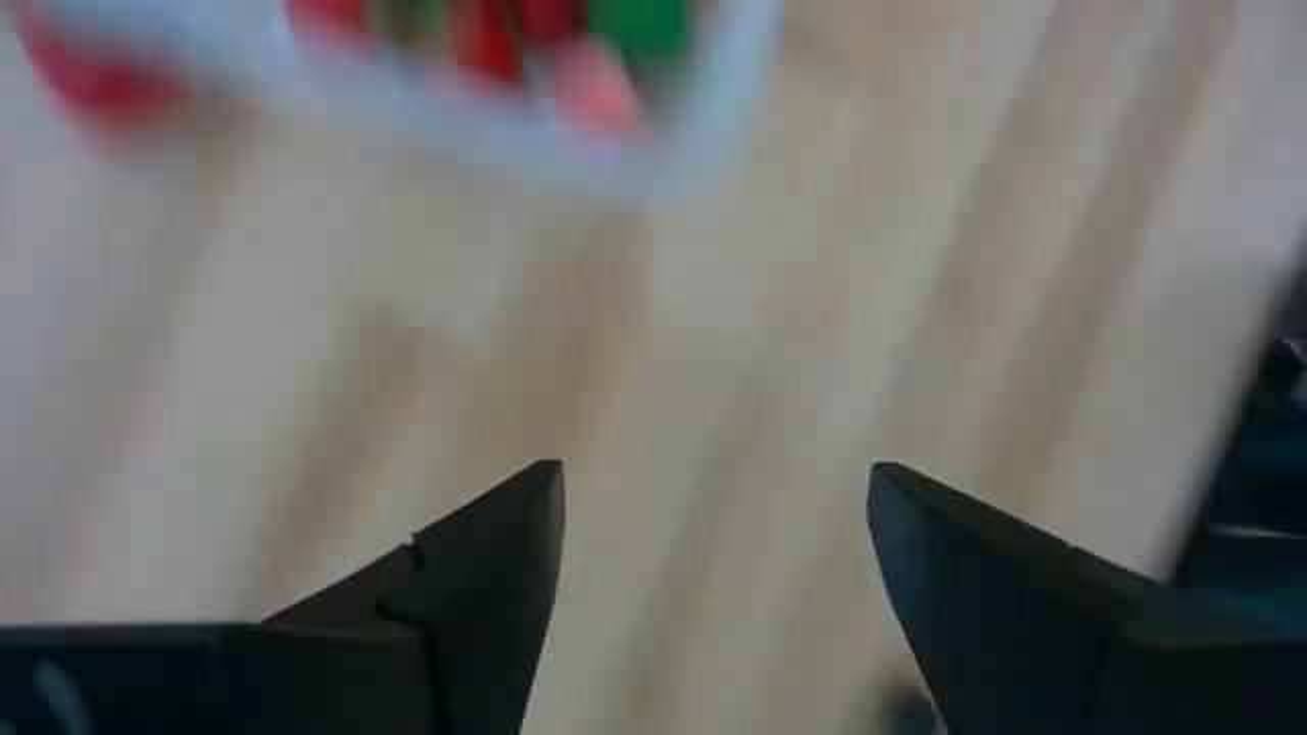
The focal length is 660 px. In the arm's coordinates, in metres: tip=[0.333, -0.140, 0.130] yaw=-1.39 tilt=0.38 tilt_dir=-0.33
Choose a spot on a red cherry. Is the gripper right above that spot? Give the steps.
Red cherry: at (115, 92)
Spot straight below the gripper: (623, 425)
Error right in the image ≈ -0.152 m
Error up in the image ≈ 0.102 m
Image right, in the arm's axes = (cos(yaw), sin(yaw)) = (cos(-1.39), sin(-1.39)) = (0.180, -0.984)
Image up, in the arm's axes = (-sin(yaw), cos(yaw)) = (0.984, 0.180)
Move = error right × image right + error up × image up = -0.152 × (0.180, -0.984) + 0.102 × (0.984, 0.180) = (0.073, 0.168) m
Target = tip + move = (0.333, -0.140) + (0.073, 0.168) = (0.406, 0.028) m
Length of the move = √(0.073² + 0.168²) = 0.183 m
Lined up (within 0.02 m)? 0.183 ≥ 0.02, so no
